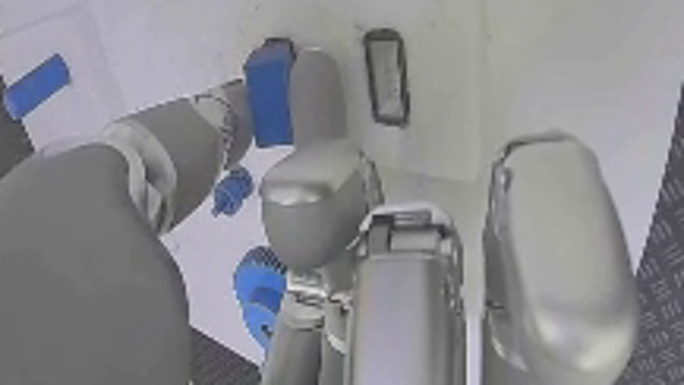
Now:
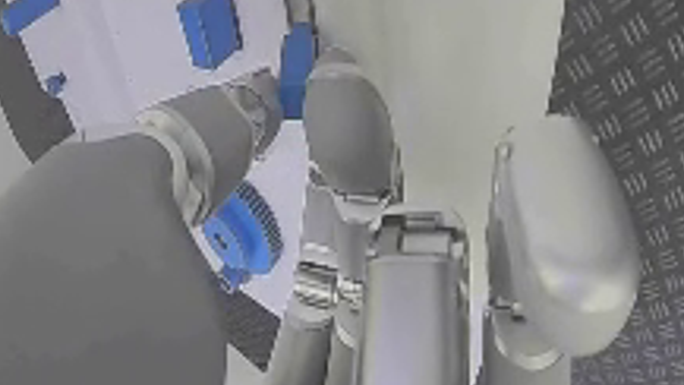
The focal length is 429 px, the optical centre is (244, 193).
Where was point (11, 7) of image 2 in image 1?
[11, 92]
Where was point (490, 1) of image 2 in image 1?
[612, 33]
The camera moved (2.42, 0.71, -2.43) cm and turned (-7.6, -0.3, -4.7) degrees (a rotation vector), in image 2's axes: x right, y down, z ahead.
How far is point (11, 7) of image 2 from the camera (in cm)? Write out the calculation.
In image 1: (11, 92)
Lens distortion: too large to triangulate
Depth ≈ 21.9 cm
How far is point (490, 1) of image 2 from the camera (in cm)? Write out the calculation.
In image 1: (612, 33)
Lens distortion: too large to triangulate
Depth ≈ 9.2 cm
